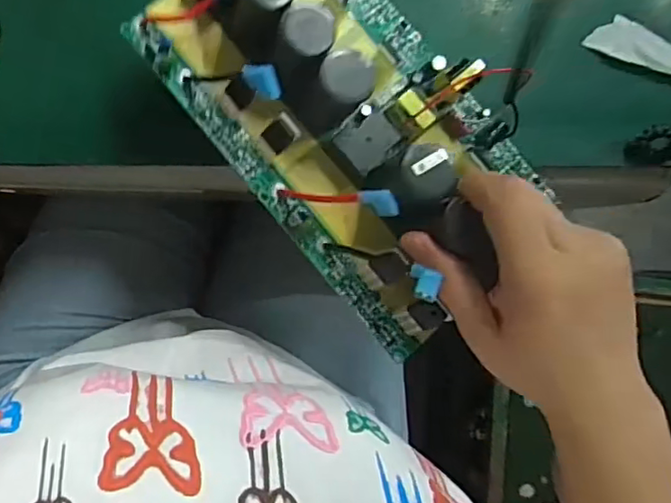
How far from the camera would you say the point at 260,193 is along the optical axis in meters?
0.323

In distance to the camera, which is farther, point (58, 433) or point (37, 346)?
point (37, 346)

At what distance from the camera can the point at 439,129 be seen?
13.96 inches

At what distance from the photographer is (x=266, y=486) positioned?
25.8 centimetres

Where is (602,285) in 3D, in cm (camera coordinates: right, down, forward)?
(11.4, 1.3, 28.4)

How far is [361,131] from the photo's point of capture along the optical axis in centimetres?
32.1

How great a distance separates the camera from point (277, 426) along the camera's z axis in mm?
274

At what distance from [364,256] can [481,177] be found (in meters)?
0.079

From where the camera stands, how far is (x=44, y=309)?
19.03 inches

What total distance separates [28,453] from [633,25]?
402 mm

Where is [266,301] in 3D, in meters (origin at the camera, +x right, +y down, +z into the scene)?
(-0.069, 0.047, 0.567)

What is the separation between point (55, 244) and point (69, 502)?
319 millimetres

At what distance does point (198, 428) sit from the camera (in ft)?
0.864

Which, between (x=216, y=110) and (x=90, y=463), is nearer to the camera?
(x=90, y=463)

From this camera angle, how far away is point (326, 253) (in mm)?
331

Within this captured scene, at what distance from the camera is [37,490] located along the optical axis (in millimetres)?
219

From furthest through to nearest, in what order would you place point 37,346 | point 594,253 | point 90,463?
point 37,346 → point 594,253 → point 90,463

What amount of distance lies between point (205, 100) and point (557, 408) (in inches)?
9.28

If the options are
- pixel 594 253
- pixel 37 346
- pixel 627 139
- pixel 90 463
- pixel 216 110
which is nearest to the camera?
pixel 90 463

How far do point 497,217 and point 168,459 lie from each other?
0.178m

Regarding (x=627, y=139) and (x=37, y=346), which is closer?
(x=627, y=139)

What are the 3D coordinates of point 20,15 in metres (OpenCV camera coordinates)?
(-0.205, -0.153, 0.343)

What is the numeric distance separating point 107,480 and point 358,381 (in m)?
0.330
